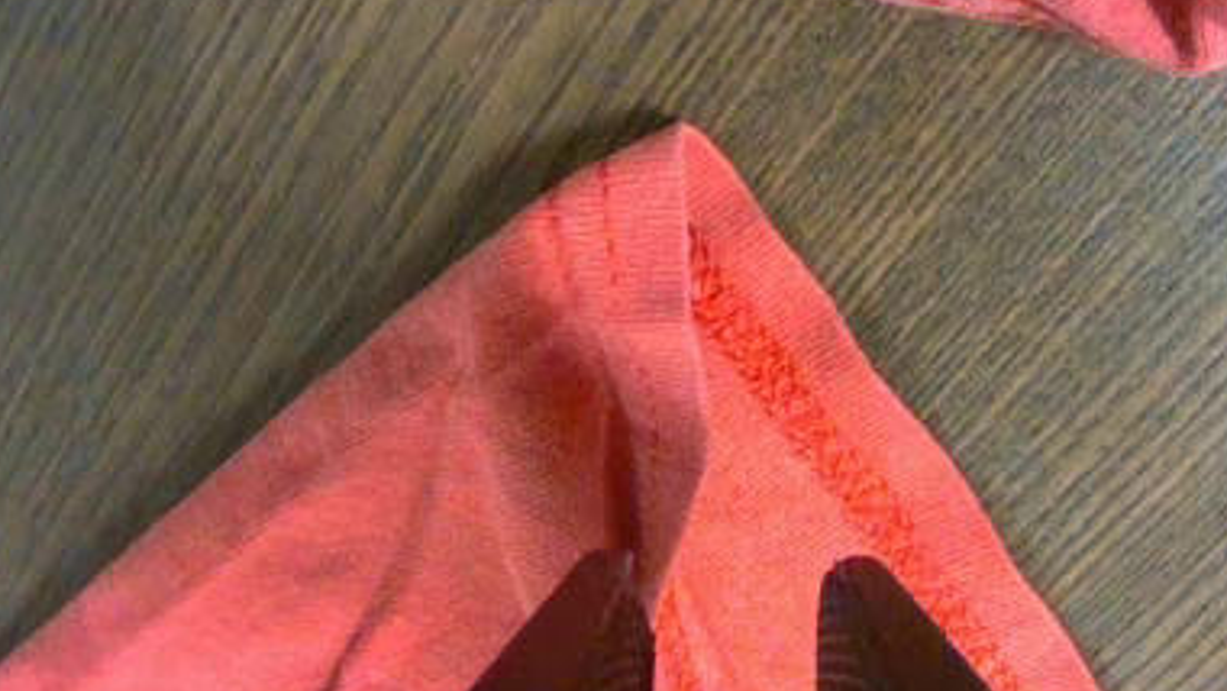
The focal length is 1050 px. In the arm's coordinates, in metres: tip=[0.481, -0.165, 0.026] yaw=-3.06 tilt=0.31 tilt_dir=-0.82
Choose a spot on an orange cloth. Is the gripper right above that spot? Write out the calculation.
Orange cloth: pixel (615, 398)
Where the gripper would land: (768, 484)
Gap right in the picture ≈ -0.018 m
Gap up in the picture ≈ 0.010 m
Picture right, in the arm's axes = (cos(yaw), sin(yaw)) = (cos(-3.06), sin(-3.06)) = (-0.997, -0.082)
Picture up, in the arm's axes = (-sin(yaw), cos(yaw)) = (0.082, -0.997)
Move = gap right · picture right + gap up · picture up = -0.018 · (-0.997, -0.082) + 0.010 · (0.082, -0.997) = (0.019, -0.008) m
Target = tip + move = (0.481, -0.165) + (0.019, -0.008) = (0.500, -0.173) m
Length of the move = √(0.019² + (-0.008)²) = 0.021 m
Lined up (within 0.02 m)? 0.021 ≥ 0.02, so no
